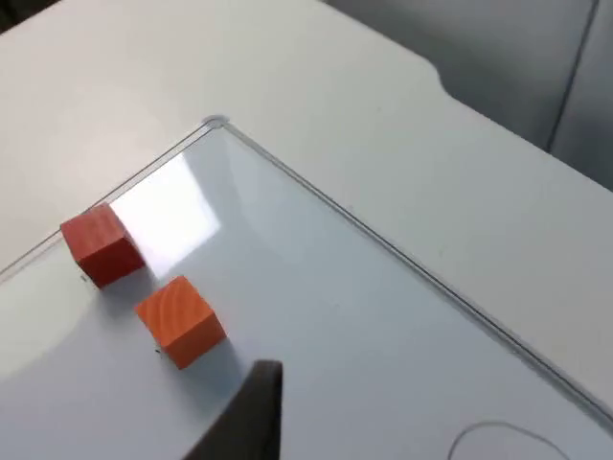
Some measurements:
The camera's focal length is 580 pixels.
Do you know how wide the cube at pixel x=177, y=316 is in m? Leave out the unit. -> 0.047
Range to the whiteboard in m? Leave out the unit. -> 0.486
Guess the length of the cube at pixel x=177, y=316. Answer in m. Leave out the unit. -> 0.067
